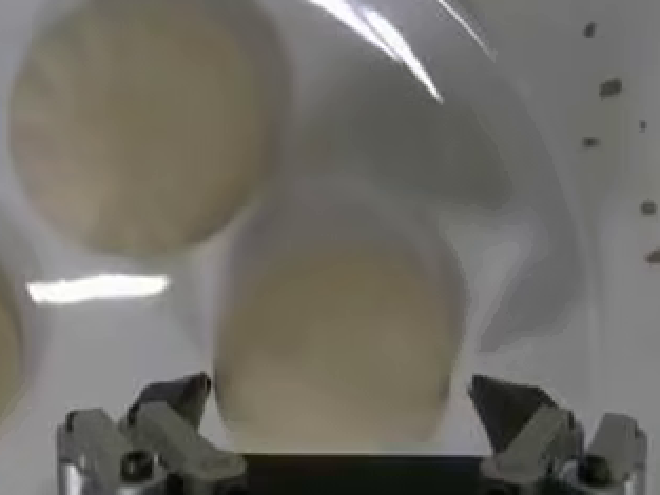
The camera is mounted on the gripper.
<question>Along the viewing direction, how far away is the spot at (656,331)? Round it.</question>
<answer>~25 cm</answer>
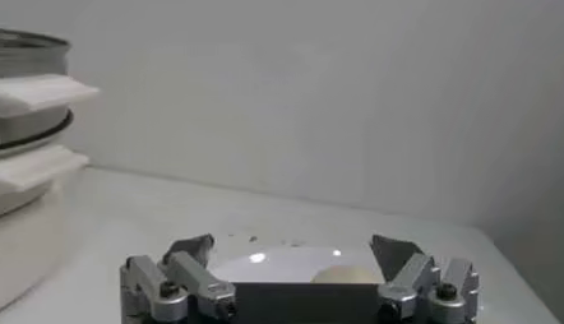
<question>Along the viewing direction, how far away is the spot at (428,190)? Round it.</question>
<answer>~65 cm</answer>
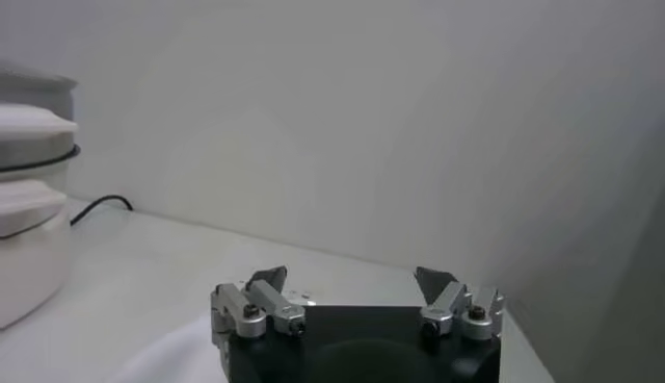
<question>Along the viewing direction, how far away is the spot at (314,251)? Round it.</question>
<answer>~58 cm</answer>
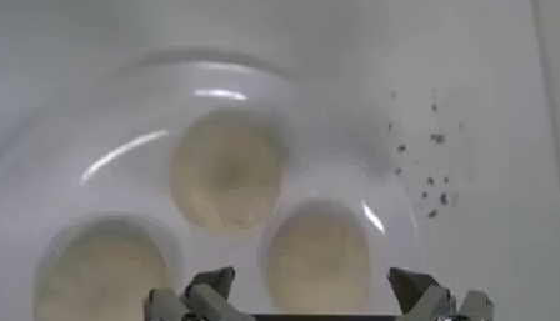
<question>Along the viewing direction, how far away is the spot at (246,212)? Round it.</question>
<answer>~30 cm</answer>
